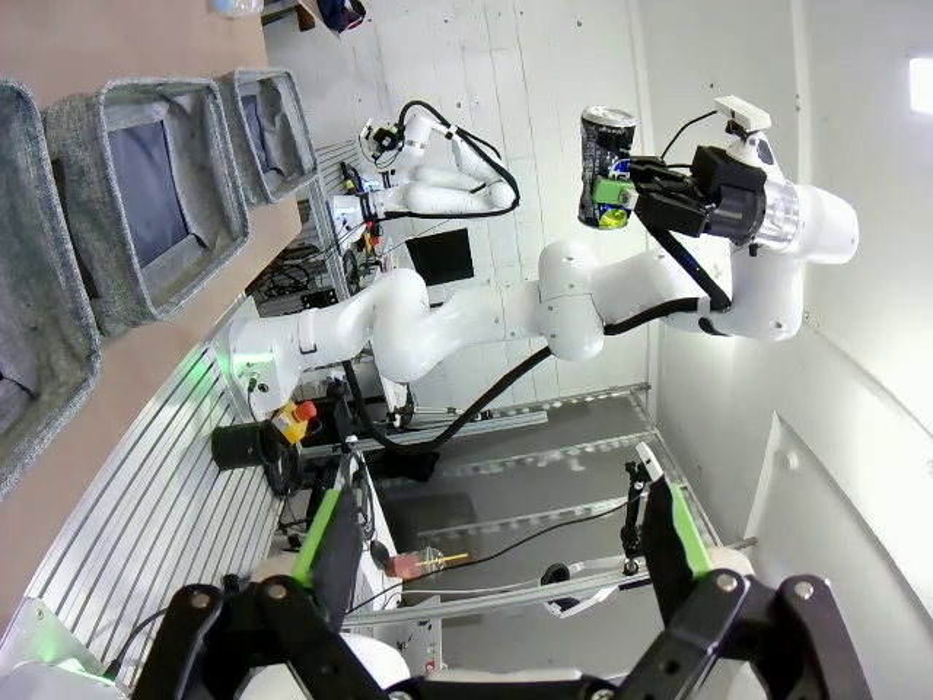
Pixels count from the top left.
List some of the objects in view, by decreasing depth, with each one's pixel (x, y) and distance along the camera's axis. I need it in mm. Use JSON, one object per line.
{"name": "clear plastic container", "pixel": [406, 566], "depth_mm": 1467}
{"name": "yellow bottle", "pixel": [292, 420], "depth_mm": 1094}
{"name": "gray fabric bin", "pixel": [270, 134], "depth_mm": 883}
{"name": "gray fabric bin", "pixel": [155, 206], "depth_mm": 518}
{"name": "gray fabric bin", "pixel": [50, 346], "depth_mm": 304}

